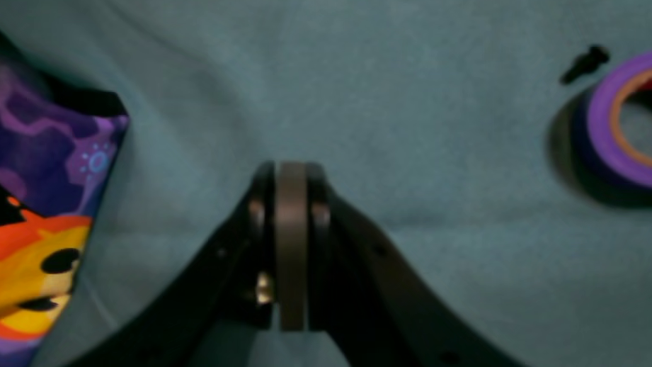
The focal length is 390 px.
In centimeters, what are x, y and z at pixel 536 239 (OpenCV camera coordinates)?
(8.7, 2.3, 16.6)

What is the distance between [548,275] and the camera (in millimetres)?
163

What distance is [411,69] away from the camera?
18.6cm

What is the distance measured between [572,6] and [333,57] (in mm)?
104

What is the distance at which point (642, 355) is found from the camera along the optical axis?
153 mm

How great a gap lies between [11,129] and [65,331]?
0.107 meters

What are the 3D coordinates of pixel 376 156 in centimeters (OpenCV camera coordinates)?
(2.3, -1.2, 18.2)

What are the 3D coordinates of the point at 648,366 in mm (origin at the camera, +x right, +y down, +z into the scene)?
(125, 71, 152)

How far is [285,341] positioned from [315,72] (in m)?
0.128

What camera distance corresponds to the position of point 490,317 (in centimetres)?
16.4

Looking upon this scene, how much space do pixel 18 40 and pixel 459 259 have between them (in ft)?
0.908

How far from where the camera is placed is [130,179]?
0.202m

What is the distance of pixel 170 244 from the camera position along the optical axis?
19.2cm

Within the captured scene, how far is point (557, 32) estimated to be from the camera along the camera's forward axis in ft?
0.586

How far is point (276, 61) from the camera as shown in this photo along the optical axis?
0.197 m

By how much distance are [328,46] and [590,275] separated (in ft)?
0.495

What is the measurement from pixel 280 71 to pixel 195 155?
6.1cm

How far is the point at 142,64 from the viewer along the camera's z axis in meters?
0.211
